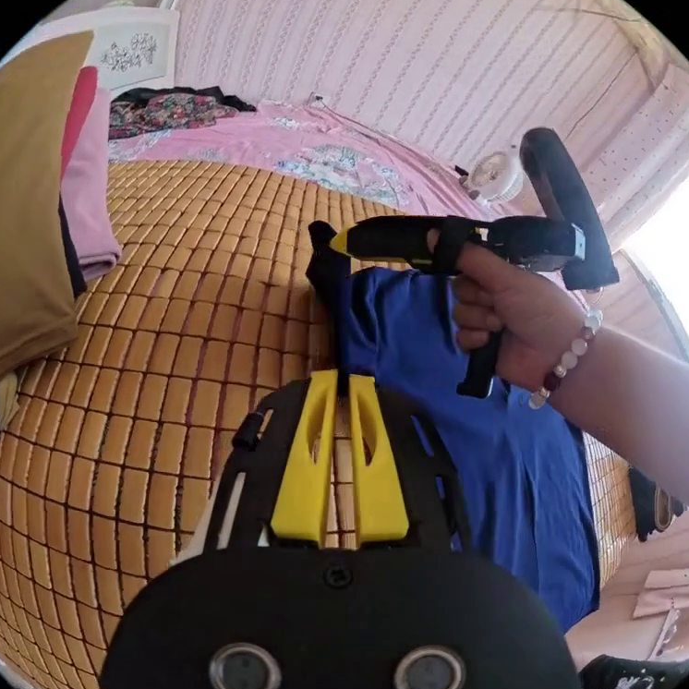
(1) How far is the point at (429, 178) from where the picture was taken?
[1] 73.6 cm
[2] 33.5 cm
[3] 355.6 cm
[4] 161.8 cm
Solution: 1
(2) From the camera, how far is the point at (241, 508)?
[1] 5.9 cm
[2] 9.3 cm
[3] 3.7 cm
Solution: 1
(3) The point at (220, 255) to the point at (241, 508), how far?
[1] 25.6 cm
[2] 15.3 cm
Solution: 1
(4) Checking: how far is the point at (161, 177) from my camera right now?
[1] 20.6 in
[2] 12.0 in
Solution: 2
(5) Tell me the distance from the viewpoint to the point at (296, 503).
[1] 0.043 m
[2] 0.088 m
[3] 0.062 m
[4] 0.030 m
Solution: 3
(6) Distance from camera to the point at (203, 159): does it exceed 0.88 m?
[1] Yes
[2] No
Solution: 2
